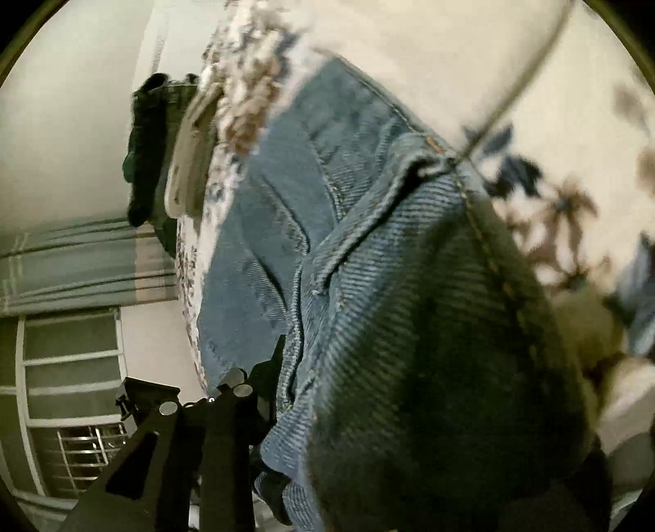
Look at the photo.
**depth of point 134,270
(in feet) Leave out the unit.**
4.9

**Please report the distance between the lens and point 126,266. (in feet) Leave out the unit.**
4.8

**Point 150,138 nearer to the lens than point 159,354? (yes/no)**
Yes

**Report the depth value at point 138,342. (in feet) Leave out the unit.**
4.3

